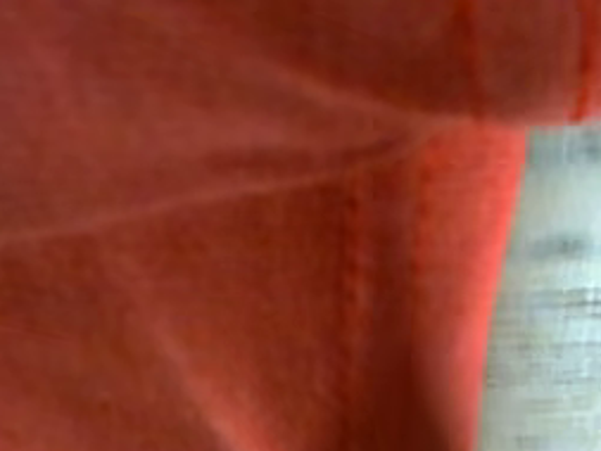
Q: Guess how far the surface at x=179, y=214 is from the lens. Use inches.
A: About 2.8 in.
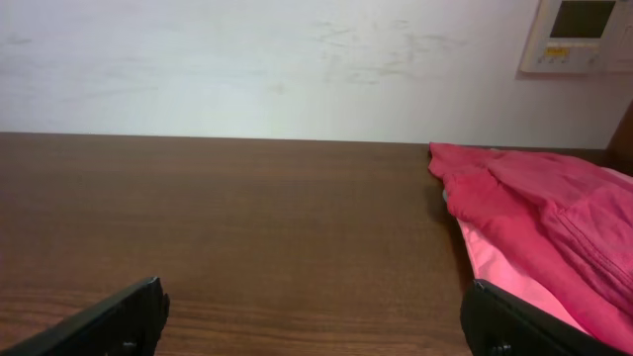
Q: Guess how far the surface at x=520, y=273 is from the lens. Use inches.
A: About 11.3 in.
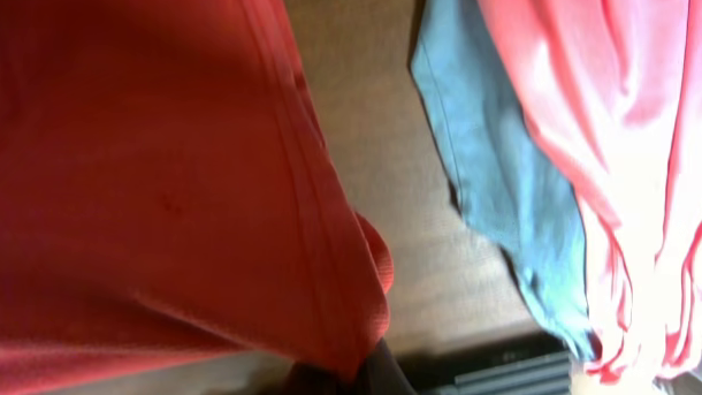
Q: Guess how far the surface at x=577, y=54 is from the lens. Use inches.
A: About 7.3 in.
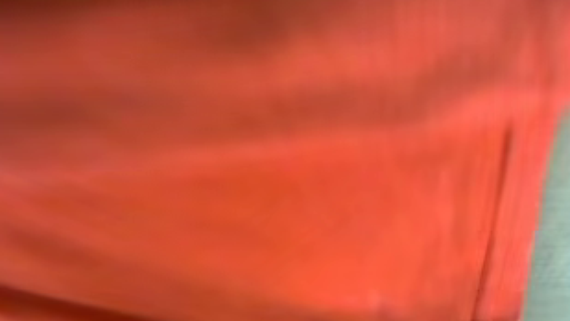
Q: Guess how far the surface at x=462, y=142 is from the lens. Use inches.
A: About 6.7 in.
